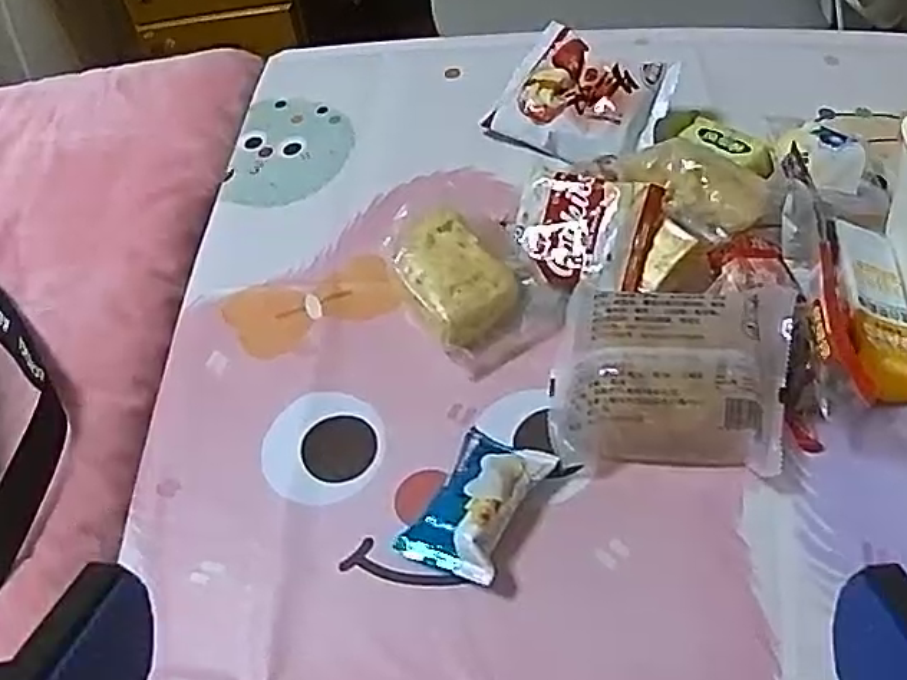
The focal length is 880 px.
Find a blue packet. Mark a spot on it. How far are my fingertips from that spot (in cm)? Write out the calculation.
Where the fingertips would meet: pixel (485, 561), depth ≈ 13.1 cm
Blue packet: pixel (494, 475), depth ≈ 41.6 cm
Forward = object depth - fingertip depth = 41.6 - 13.1 = 28.5 cm
Right of the fingertips ≈ 0.4 cm
Down from the fingertips ≈ 3.4 cm
Distance = √(forward² + right² + down²) = √(28.5² + 0.4² + 3.4²) = 28.7 cm
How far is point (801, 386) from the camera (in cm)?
42.2
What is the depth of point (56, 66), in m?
1.47
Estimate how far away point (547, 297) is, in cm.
50.7
